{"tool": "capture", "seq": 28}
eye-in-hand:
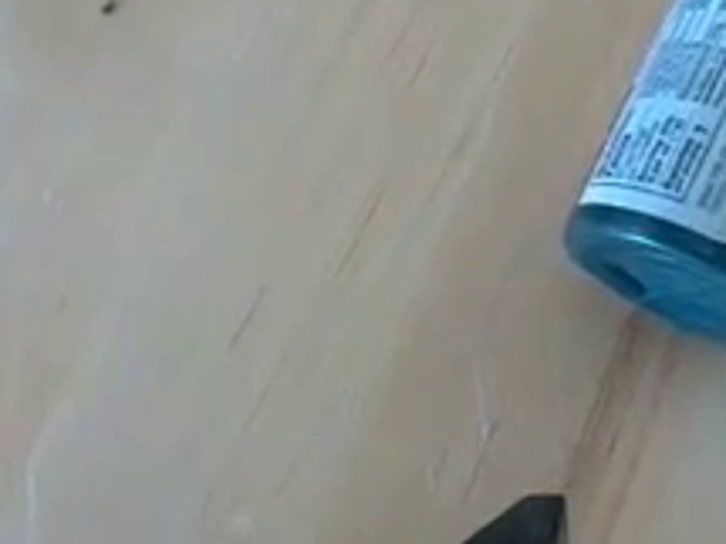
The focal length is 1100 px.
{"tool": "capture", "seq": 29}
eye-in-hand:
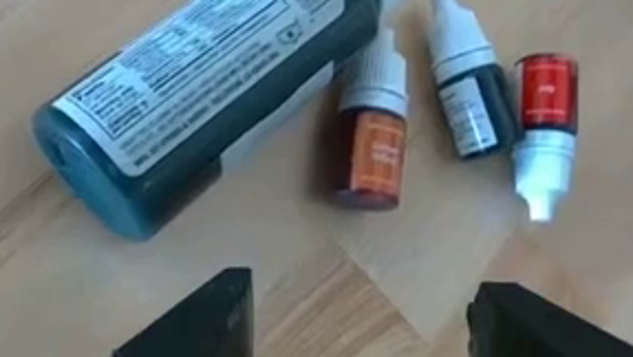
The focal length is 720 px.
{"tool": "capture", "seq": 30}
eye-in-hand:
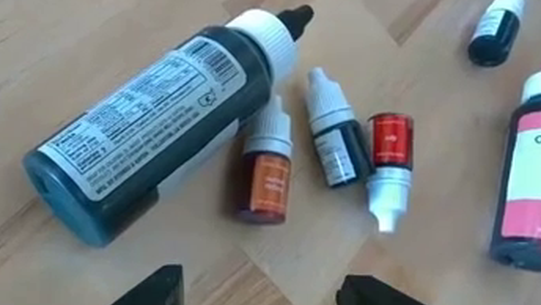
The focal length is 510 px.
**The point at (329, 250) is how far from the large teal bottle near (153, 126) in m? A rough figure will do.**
0.10 meters

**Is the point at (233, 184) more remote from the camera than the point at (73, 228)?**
Yep

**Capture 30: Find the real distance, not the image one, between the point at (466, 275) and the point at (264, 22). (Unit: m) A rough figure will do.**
0.16 meters

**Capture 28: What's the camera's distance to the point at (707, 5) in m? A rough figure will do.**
0.14 meters

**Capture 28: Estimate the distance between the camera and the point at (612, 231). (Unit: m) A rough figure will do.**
0.14 meters

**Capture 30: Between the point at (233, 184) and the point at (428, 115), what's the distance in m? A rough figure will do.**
0.12 meters

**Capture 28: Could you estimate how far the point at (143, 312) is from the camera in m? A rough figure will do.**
0.19 meters

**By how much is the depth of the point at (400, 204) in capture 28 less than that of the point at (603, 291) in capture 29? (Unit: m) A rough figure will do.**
0.06 meters

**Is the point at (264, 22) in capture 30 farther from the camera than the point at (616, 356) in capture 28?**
Yep

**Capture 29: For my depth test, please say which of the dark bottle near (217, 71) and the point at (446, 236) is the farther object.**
The point at (446, 236)

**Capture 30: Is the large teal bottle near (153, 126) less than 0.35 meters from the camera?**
Yep

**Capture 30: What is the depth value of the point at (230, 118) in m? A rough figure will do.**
0.17 meters

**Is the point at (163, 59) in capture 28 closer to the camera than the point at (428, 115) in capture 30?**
Yep

